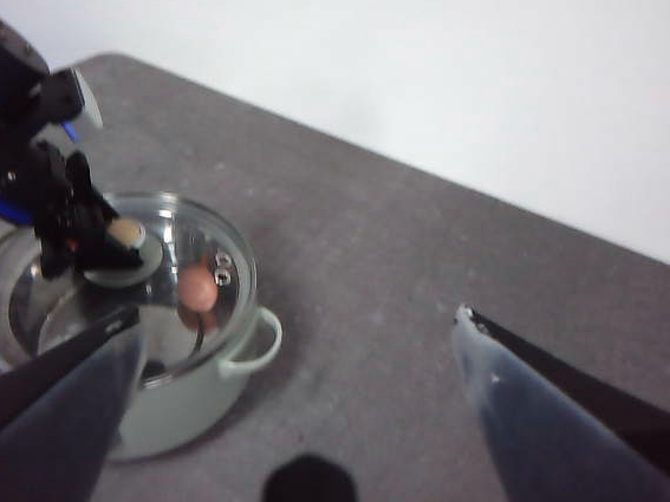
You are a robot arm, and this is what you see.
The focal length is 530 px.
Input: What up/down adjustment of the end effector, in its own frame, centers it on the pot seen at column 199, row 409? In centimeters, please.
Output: Shift 25.7 cm down.
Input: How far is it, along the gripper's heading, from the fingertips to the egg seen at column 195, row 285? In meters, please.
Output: I'd say 0.379 m.
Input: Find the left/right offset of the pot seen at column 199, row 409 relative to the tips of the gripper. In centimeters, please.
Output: 9.0 cm left, more or less.
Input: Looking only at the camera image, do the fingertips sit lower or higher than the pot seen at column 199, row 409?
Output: The fingertips are higher in the camera image.
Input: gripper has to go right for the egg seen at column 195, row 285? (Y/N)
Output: N
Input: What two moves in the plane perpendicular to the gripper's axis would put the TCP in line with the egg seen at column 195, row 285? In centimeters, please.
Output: Move the gripper 11.0 cm left and 19.7 cm down.
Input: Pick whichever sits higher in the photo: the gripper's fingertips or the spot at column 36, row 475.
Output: In the photo, the gripper's fingertips appear higher than the spot at column 36, row 475.
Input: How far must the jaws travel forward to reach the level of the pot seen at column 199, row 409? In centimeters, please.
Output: Around 26.4 cm to go.
